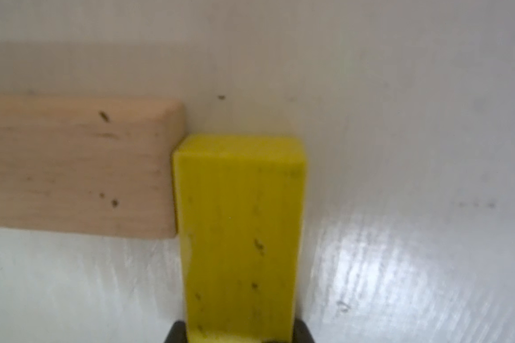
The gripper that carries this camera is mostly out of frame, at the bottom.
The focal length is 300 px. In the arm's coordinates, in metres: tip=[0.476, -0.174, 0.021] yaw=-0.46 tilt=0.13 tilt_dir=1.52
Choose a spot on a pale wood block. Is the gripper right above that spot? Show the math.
Pale wood block: pixel (49, 167)
Where the gripper would land: (239, 337)
Error right in the image ~ -0.041 m
Error up in the image ~ 0.058 m
Image right, in the arm's axes = (cos(yaw), sin(yaw)) = (cos(-0.46), sin(-0.46)) = (0.896, -0.444)
Image up, in the arm's axes = (-sin(yaw), cos(yaw)) = (0.444, 0.896)
Move = error right * image right + error up * image up = -0.041 * (0.896, -0.444) + 0.058 * (0.444, 0.896) = (-0.011, 0.070) m
Goal = tip + move = (0.476, -0.174) + (-0.011, 0.070) = (0.465, -0.104) m
Distance to move = sqrt((-0.011)**2 + 0.070**2) = 0.071 m
Lined up (within 0.02 m)? 0.071 >= 0.02, so no
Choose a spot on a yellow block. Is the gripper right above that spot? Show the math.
Yellow block: pixel (241, 235)
Where the gripper would land: (239, 337)
Error right in the image ~ 0.001 m
Error up in the image ~ 0.044 m
Image right, in the arm's axes = (cos(yaw), sin(yaw)) = (cos(-0.46), sin(-0.46)) = (0.896, -0.444)
Image up, in the arm's axes = (-sin(yaw), cos(yaw)) = (0.444, 0.896)
Move = error right * image right + error up * image up = 0.001 * (0.896, -0.444) + 0.044 * (0.444, 0.896) = (0.020, 0.039) m
Goal = tip + move = (0.476, -0.174) + (0.020, 0.039) = (0.496, -0.135) m
Distance to move = sqrt(0.020**2 + 0.039**2) = 0.044 m
Lined up (within 0.02 m)? 0.044 >= 0.02, so no
